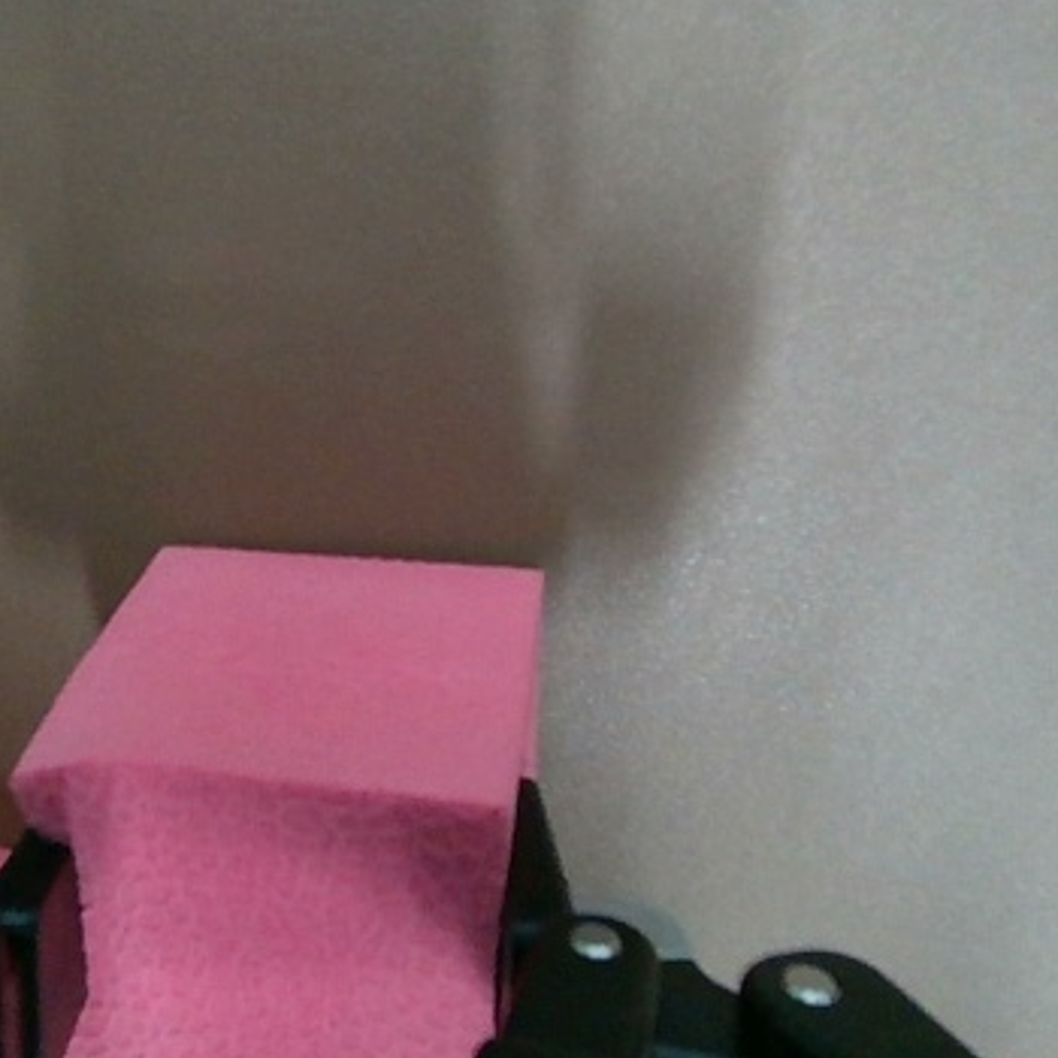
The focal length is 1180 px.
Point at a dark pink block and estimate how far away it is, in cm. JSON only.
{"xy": [279, 766], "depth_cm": 12.8}
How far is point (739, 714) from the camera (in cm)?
18.1
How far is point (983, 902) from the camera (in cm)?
18.5
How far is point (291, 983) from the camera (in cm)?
13.4
